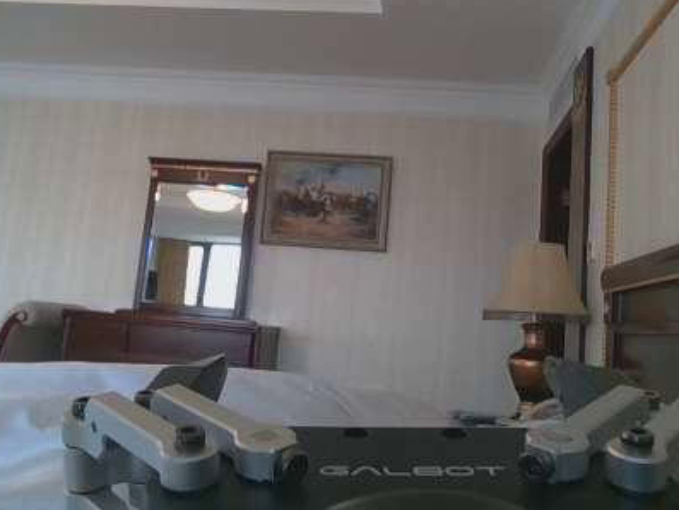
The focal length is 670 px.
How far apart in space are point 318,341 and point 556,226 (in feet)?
4.985

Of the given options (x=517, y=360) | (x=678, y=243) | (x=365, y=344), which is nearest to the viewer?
(x=678, y=243)

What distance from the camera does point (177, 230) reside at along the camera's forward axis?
412.7 cm

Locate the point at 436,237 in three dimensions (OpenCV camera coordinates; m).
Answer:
(0.581, -0.109, 3.972)

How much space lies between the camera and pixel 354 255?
13.172 feet

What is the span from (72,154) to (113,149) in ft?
0.897

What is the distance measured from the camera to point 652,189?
6.457 feet

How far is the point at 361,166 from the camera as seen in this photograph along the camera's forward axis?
4.064m

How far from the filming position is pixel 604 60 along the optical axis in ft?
8.726

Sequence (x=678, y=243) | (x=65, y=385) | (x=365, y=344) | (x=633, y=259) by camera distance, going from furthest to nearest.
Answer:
(x=365, y=344)
(x=633, y=259)
(x=678, y=243)
(x=65, y=385)

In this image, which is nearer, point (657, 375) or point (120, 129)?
point (657, 375)

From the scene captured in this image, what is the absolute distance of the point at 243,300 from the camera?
4039mm

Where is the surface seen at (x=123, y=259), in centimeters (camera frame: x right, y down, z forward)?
(-132.5, 2.3, 417.0)

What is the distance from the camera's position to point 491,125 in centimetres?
400.7

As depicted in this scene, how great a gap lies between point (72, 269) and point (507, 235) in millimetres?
2662

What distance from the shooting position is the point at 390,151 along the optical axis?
4058 mm

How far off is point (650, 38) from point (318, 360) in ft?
8.417

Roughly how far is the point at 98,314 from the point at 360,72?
2.039 metres

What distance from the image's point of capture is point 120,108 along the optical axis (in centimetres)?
428.3

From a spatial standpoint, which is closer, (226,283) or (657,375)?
(657,375)

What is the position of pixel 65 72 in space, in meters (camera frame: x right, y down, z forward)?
(-1.780, -1.189, 4.331)

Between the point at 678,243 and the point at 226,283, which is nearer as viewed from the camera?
the point at 678,243

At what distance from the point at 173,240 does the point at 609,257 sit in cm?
264.6
